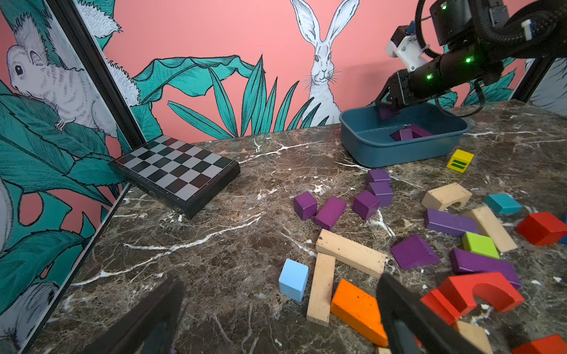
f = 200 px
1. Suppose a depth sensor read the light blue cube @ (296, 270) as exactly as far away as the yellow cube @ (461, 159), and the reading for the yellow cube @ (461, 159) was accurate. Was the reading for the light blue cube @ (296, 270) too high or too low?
too high
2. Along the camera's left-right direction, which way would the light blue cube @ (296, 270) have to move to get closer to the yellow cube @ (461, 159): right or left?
right
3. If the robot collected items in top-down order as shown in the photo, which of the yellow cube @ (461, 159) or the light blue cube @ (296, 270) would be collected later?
the light blue cube
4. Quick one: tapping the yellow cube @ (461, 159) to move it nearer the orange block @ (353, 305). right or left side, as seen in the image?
right
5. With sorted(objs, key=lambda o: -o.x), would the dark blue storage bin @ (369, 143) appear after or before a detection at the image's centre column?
before
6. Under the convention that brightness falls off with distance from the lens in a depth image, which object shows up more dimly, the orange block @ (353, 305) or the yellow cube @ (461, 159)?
the yellow cube
